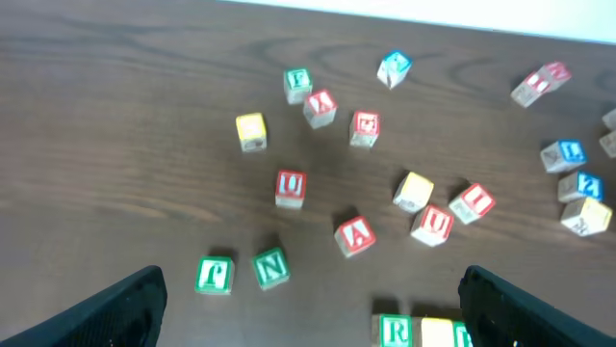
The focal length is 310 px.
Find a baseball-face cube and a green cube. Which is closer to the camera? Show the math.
Baseball-face cube: pixel (474, 202), depth ≈ 34.5 cm
Green cube: pixel (270, 265), depth ≈ 29.8 cm
Compare the depths: 29.8 < 34.5
Answer: green cube
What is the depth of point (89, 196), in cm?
33.8
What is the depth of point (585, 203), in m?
0.36
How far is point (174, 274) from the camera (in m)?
0.32
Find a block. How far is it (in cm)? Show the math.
Pixel: (587, 215)
Edges: (577, 235), (595, 199)
Apparent span = √((595 − 577)² + (235 − 199)²) = 40 px
Physical span ≈ 4.6 cm
Distance from the camera = focal length × physical span ÷ apparent span = 310 × 4.6 ÷ 40 = 35.6 cm
